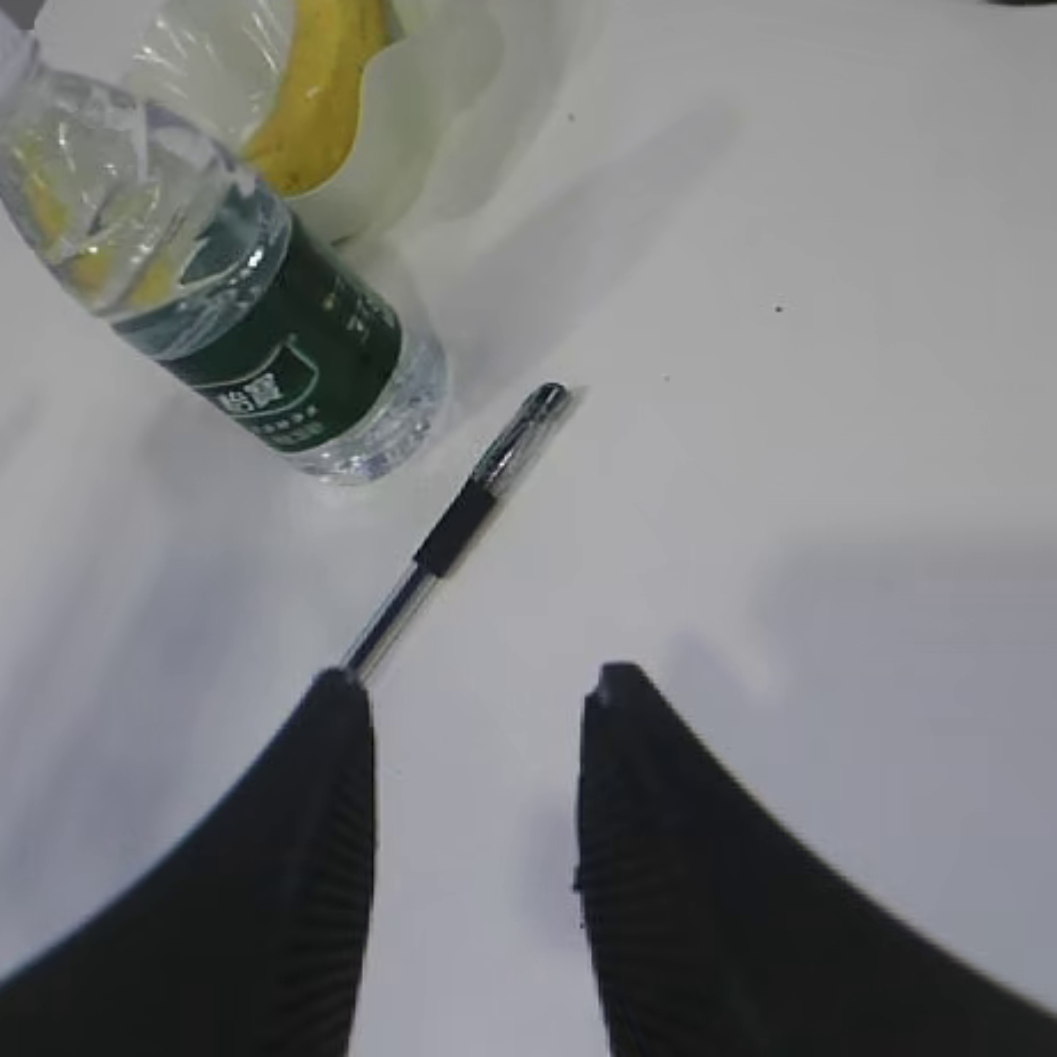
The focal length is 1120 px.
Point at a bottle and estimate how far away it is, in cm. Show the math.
Pixel: (225, 278)
Edge pixels: (101, 318), (236, 159)
Apparent span = √((236 − 101)² + (318 − 159)²) = 209 px
True span ≈ 5.7 cm
Distance from the camera = focal length × true span ÷ apparent span = 1120 × 5.7 ÷ 209 = 30.5 cm
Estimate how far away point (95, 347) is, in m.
0.544
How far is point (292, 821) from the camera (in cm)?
8.6
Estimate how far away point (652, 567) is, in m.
0.296
